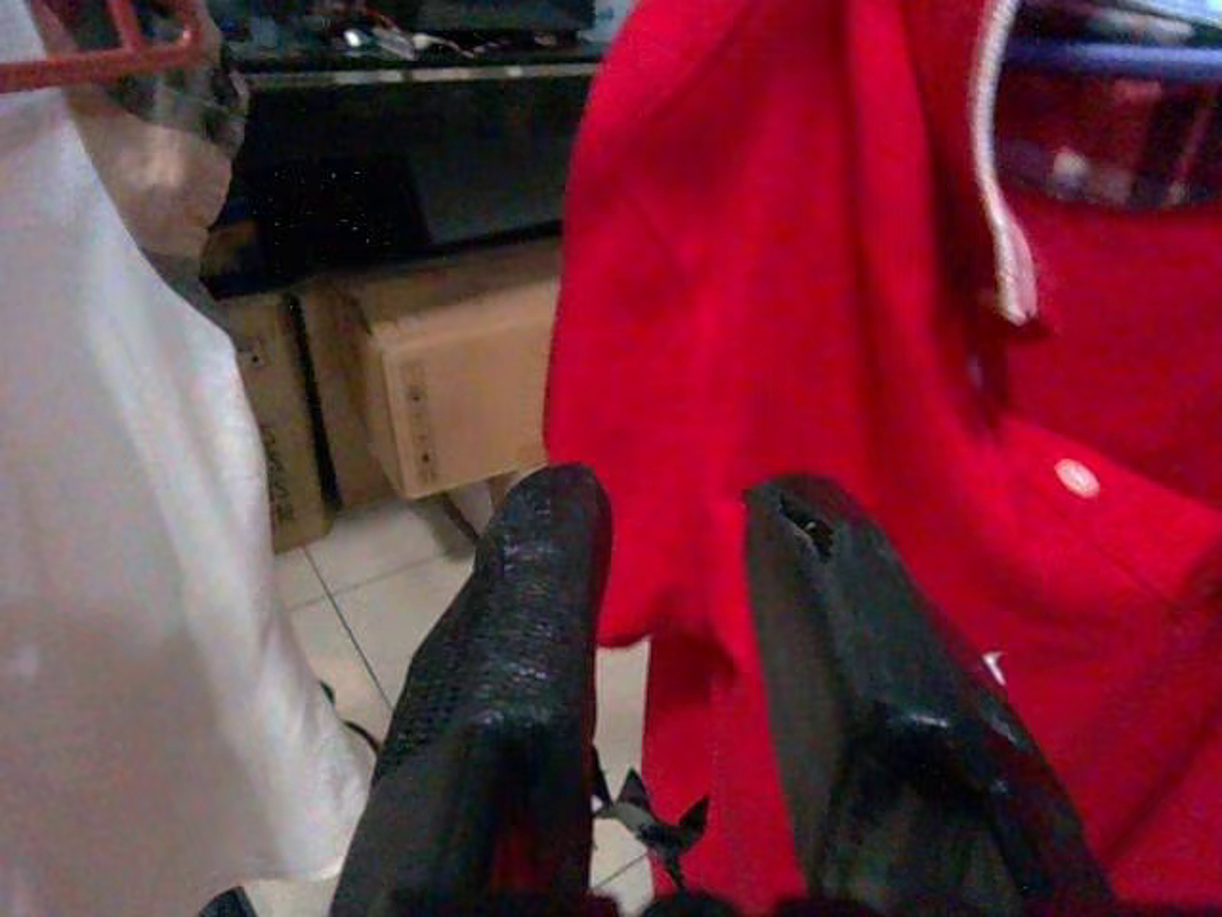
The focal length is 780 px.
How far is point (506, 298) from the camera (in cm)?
90.6
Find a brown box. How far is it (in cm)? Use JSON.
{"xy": [451, 335], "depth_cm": 86.9}
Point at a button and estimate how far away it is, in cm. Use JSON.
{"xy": [1075, 476], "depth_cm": 20.7}
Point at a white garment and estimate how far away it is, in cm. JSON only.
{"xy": [231, 726], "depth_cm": 34.1}
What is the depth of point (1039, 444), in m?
0.212
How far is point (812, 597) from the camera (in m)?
0.072
